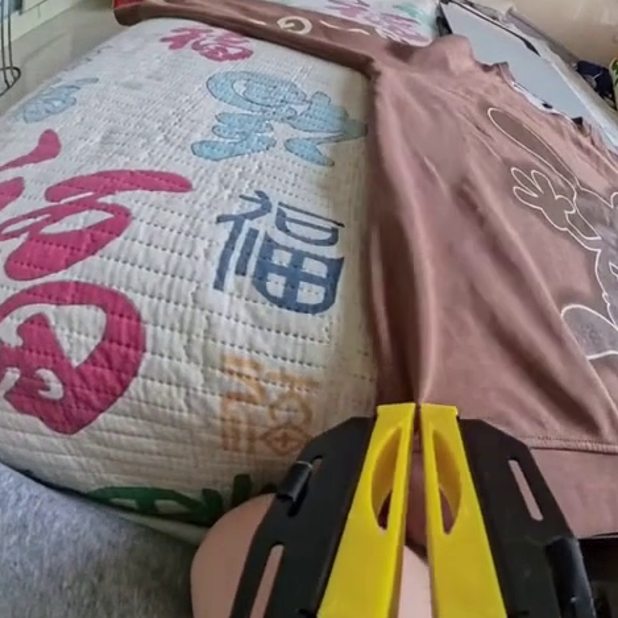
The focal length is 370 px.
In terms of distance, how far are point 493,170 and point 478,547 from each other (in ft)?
1.47

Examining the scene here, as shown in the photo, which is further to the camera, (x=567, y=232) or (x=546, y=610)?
(x=567, y=232)

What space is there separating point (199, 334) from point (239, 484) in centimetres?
12.5

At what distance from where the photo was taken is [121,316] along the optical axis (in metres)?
0.22

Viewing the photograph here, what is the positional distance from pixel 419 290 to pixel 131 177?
22.8 centimetres

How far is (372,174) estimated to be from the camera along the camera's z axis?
0.34 meters

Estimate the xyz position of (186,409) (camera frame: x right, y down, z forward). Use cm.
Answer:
(-7.8, 5.7, 22.3)

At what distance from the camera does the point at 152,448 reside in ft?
0.77

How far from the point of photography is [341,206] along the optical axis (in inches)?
12.38

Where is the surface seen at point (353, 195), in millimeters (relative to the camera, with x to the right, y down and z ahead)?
(36, -101, 328)

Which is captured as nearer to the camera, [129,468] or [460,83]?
[129,468]

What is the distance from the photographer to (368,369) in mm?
233

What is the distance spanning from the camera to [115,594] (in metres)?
0.18

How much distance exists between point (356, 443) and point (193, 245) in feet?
0.62

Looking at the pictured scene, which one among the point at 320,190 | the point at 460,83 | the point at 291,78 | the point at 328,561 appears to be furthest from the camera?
the point at 460,83

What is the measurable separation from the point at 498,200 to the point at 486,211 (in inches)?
1.75

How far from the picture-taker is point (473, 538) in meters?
0.06

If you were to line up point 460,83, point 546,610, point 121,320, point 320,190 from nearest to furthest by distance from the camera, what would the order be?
point 546,610, point 121,320, point 320,190, point 460,83

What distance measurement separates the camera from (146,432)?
0.752 feet

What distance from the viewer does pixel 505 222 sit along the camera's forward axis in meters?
0.34

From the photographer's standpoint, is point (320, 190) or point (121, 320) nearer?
point (121, 320)

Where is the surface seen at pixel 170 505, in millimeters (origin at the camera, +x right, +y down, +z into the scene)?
(-124, 152, 275)

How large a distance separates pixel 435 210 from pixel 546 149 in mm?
366
